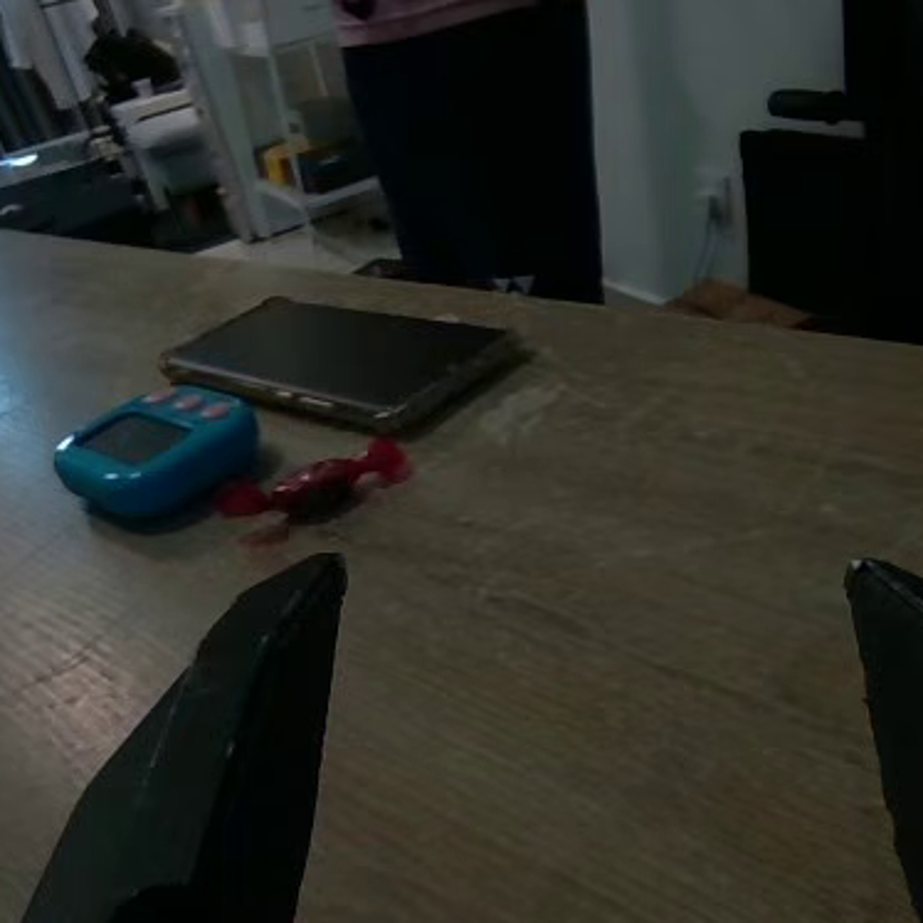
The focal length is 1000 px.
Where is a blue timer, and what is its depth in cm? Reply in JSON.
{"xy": [166, 447], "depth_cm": 33.3}
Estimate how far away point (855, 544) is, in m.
0.24
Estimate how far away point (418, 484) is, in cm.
31.7
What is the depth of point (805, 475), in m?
0.28
